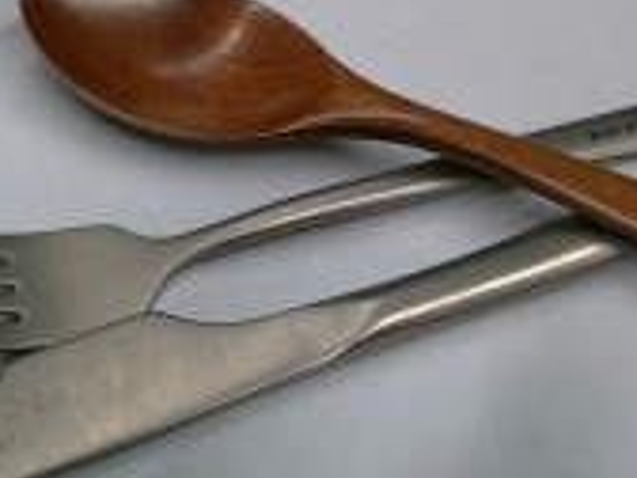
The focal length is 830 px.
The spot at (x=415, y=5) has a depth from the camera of 20.3cm.
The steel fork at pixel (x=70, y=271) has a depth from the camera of 14.4cm.
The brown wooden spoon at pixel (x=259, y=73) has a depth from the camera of 16.6cm.
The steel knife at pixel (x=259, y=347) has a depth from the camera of 13.9cm.
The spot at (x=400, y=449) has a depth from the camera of 13.6cm.
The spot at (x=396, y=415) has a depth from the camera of 13.9cm.
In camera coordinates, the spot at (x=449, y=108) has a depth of 18.3cm.
